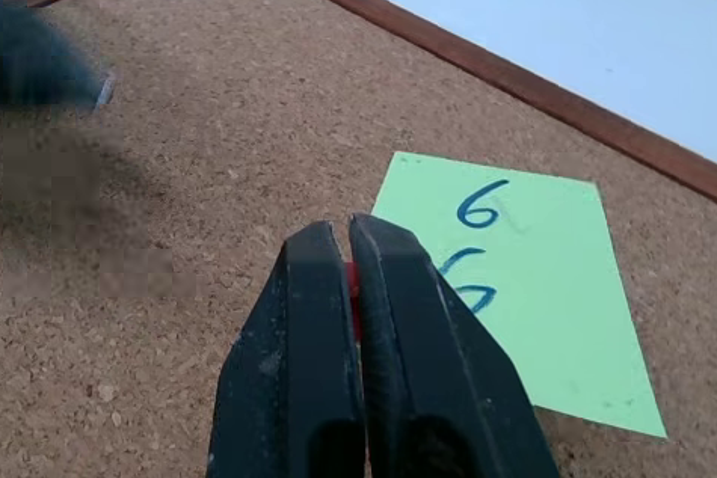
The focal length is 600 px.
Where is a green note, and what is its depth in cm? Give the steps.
Location: (520, 240)
Edge pixels: (452, 162), (657, 406)
Apparent span = √((657 − 452)² + (406 − 162)²) = 319 px
Actual span ≈ 9.0 cm
Distance = focal length × actual span ÷ apparent span = 600 × 9.0 ÷ 319 = 16.9 cm
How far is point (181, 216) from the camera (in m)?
0.177
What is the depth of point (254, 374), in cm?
6.6
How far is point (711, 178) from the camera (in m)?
0.203
